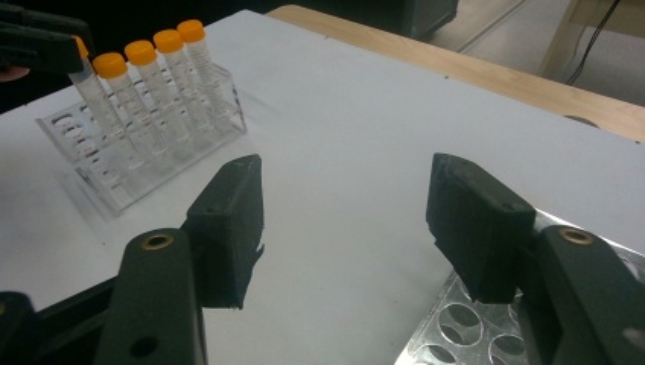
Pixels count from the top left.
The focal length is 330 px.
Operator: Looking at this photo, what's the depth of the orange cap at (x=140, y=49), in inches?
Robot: 10 in.
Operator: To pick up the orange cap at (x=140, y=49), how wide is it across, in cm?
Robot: Best guess: 2 cm.
